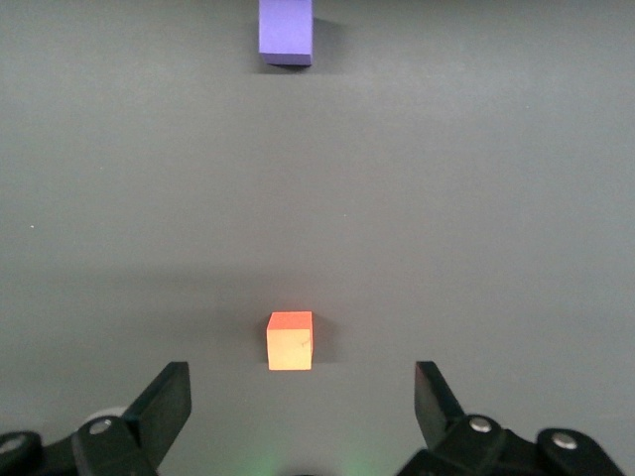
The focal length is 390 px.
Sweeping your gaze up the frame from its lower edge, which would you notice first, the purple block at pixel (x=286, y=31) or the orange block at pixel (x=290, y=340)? the orange block
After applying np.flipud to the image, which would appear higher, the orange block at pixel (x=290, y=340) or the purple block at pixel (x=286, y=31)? the orange block
